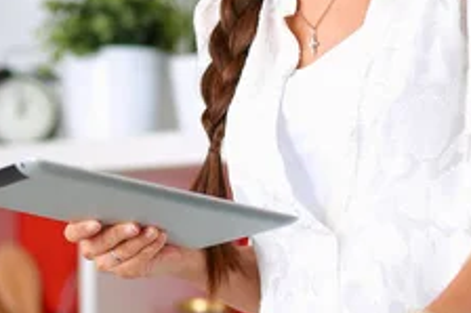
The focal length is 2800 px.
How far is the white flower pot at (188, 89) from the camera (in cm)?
455.7
